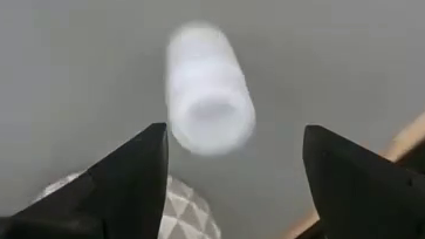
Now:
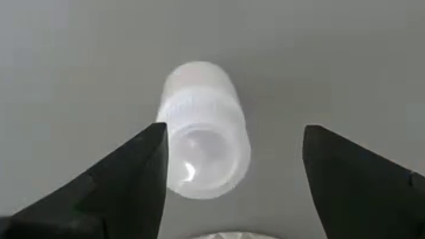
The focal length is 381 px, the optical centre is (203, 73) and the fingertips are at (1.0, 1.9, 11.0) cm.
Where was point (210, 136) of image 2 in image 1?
[215, 105]
